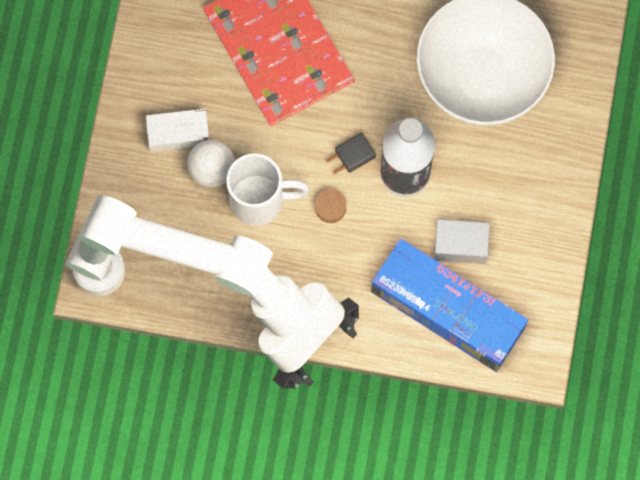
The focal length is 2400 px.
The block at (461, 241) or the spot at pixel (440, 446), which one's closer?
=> block at (461, 241)
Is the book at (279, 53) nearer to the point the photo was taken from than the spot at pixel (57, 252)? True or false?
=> true
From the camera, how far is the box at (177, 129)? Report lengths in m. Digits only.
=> 3.28
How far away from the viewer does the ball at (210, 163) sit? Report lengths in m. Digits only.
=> 3.24
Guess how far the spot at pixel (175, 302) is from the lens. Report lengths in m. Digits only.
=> 3.26
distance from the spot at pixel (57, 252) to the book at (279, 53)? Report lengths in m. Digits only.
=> 0.85
